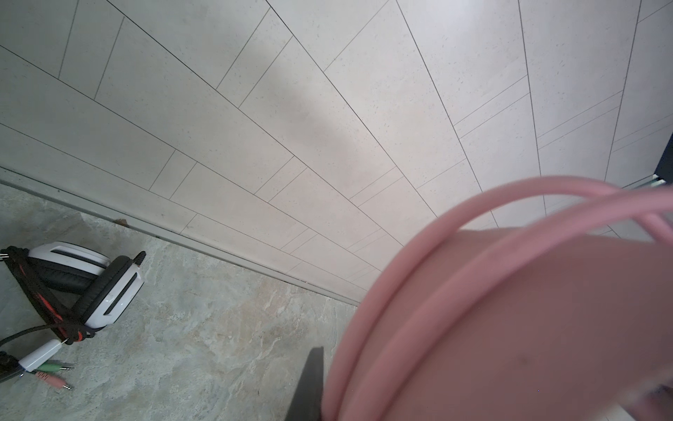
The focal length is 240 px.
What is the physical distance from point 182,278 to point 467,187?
2.257 feet

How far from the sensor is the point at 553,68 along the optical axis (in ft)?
1.243

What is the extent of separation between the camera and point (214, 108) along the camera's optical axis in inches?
14.61

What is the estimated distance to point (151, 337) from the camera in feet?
1.380

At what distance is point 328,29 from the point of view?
31.3 cm

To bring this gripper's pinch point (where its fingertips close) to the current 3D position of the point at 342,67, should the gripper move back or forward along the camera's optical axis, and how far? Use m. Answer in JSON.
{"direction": "forward", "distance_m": 0.254}

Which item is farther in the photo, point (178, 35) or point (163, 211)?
point (163, 211)

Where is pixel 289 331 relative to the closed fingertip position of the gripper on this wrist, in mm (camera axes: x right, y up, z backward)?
(-99, -231, -569)

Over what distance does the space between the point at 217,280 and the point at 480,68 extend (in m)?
0.648

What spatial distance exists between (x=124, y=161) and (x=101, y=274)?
194mm

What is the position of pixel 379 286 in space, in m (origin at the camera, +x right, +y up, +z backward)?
(0.017, -0.018, -0.073)

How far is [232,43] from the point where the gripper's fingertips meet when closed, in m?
0.372

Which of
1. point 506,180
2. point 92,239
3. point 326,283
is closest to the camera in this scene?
point 92,239

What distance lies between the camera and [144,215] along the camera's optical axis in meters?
0.510

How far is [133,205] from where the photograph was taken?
0.489 metres

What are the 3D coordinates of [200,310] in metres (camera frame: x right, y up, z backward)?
(-0.268, -0.173, -0.506)

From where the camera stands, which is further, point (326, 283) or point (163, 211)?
point (326, 283)

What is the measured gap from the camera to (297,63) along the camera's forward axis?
33.9 centimetres

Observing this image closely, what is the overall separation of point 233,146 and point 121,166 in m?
0.204

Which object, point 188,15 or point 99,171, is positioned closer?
point 188,15

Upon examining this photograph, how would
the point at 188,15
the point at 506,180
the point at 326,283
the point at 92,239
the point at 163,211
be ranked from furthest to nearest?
the point at 326,283 → the point at 506,180 → the point at 163,211 → the point at 92,239 → the point at 188,15

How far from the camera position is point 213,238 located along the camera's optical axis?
0.603 meters

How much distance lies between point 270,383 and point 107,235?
446mm

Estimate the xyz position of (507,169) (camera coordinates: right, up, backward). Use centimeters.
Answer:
(42.1, 11.6, -54.3)

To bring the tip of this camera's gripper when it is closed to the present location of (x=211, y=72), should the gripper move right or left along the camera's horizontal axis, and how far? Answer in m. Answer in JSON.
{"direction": "left", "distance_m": 0.161}

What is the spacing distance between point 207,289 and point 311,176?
0.337 m

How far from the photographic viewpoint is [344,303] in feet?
3.048
